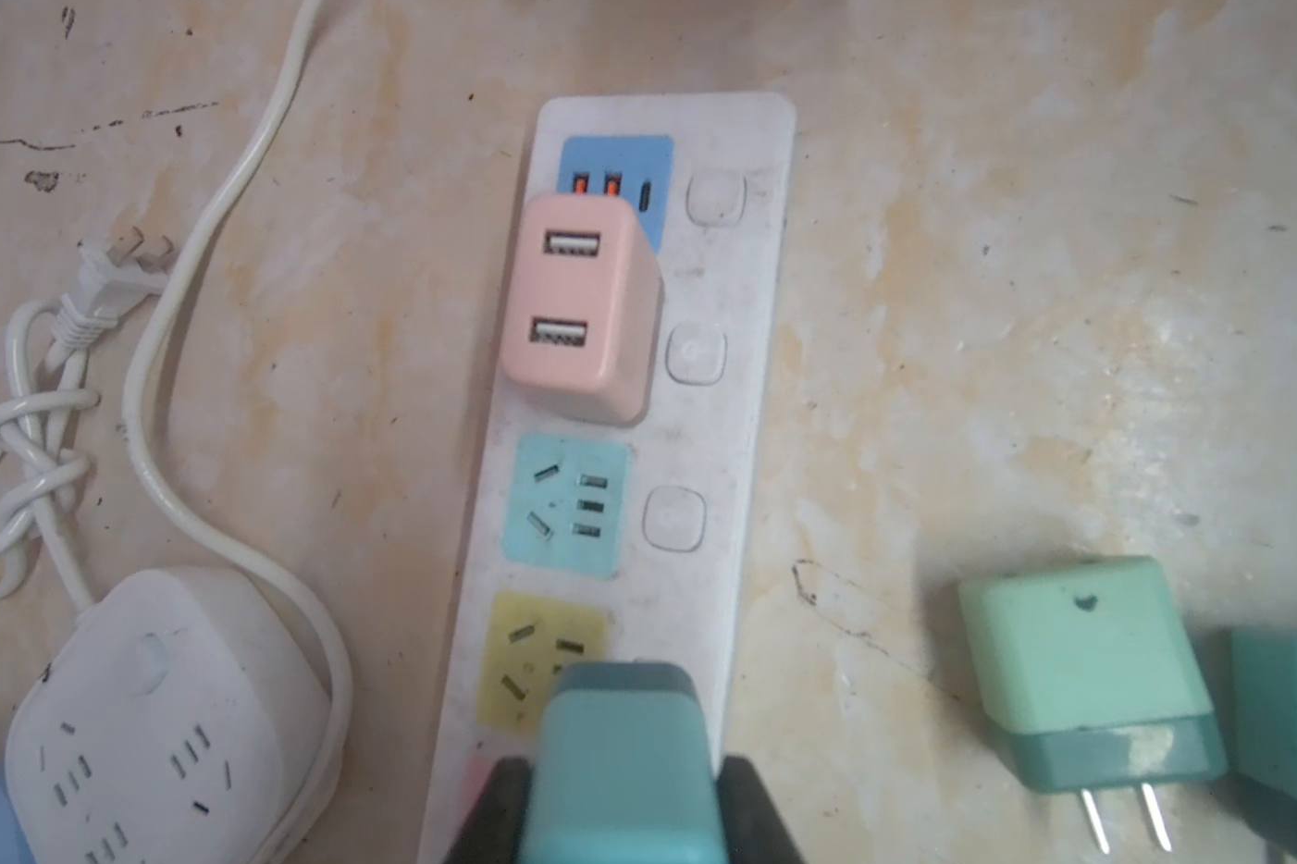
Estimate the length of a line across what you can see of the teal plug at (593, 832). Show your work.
Actual size ≈ 2.4 cm
Edge pixels: (523, 832), (722, 832)
Size in pixels = 722 − 523 = 199 px
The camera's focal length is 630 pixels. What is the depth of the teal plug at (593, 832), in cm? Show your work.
Distance from the camera = focal length × actual size ÷ size in pixels = 630 × 2.4 ÷ 199 = 7.6 cm
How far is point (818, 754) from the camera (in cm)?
17.6
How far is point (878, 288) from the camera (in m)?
0.19
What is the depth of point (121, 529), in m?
0.25
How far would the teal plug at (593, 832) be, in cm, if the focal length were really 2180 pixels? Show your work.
Distance from the camera = focal length × actual size ÷ size in pixels = 2180 × 2.4 ÷ 199 = 26.3 cm
